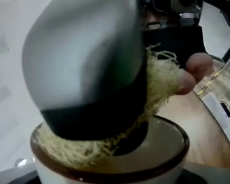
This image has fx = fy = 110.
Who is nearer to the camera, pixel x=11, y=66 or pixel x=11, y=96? Pixel x=11, y=66.
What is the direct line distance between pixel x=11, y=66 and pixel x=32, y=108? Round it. 4 feet.
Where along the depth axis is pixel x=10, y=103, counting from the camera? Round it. 8 feet.
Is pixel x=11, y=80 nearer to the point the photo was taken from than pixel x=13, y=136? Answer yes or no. Yes.
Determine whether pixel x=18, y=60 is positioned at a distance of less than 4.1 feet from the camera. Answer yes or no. No.
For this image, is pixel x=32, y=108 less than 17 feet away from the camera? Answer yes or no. Yes.
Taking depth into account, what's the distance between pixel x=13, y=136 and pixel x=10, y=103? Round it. 4 feet.
